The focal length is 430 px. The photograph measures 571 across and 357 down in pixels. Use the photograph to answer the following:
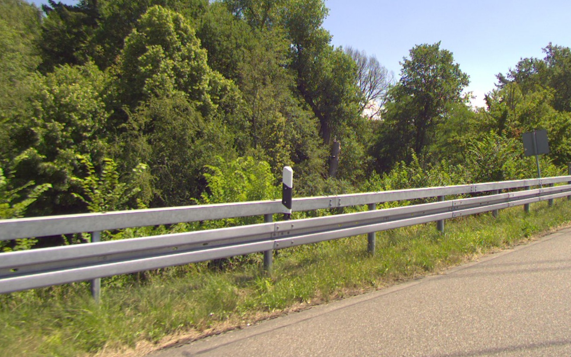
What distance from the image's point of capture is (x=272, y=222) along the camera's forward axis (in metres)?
8.98

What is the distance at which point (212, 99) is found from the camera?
90.6ft

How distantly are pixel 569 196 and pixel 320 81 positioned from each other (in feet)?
119

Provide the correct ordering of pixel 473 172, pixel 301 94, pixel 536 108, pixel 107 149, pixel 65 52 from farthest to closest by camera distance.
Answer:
pixel 301 94, pixel 65 52, pixel 536 108, pixel 107 149, pixel 473 172

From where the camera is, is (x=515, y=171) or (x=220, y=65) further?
(x=220, y=65)

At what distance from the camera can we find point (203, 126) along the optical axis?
24.0 meters

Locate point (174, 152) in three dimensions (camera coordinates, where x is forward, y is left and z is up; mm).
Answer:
(24856, 6299, 1444)

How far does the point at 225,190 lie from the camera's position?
8.52 metres

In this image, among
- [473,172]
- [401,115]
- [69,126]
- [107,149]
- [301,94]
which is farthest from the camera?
[301,94]

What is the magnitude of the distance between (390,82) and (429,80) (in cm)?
1536

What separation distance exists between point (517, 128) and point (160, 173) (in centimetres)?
2366

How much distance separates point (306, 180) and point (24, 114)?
22.6 m

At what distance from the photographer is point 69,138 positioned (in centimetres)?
2321

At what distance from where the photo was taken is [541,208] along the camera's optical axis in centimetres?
1151

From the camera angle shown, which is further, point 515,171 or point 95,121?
point 95,121

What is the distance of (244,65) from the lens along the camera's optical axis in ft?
90.4

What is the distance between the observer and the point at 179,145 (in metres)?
23.2

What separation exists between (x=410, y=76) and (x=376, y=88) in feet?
58.5

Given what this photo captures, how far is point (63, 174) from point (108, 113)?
14.3 feet

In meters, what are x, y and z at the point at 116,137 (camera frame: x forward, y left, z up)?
(20.70, 7.98, 1.88)

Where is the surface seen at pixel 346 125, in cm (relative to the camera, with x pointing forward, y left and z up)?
(4935, -710, 589)

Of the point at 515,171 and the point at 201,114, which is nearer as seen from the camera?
the point at 515,171

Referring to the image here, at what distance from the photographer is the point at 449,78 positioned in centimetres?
4587
